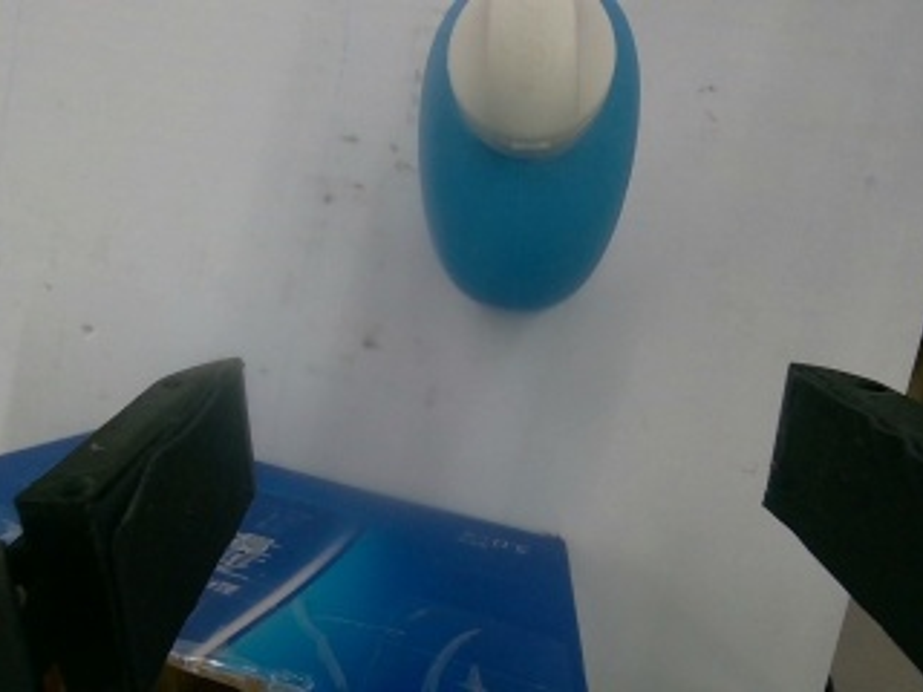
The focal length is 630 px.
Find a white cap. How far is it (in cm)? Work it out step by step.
Position in the image: (535, 47)
Endpoints: (451, 77), (610, 77)
Span in the image = 610 − 451 = 159 px
Actual span ≈ 3.1 cm
Depth = focal length × actual span ÷ span in the image = 630 × 3.1 ÷ 159 = 12.3 cm
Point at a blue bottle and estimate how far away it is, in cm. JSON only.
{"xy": [529, 93], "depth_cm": 12.0}
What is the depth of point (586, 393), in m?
0.309
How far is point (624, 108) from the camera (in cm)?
13.2
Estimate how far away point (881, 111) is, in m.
0.289
